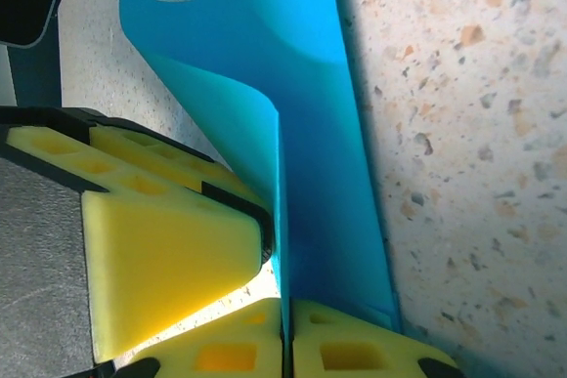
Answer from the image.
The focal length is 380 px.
**Question:** How far do I need to slide sideways to line up with the paper near (248, 55)? (in cm)
**Answer:** 1.1 cm left.

**Question:** Along the approach direction, how far is the paper near (248, 55) past the fingertips? (in cm)
**Answer:** 4.8 cm.

**Question:** Which direction, up or down in its own view, must the hand go to point right at the paper near (248, 55)?
**Answer:** Up.

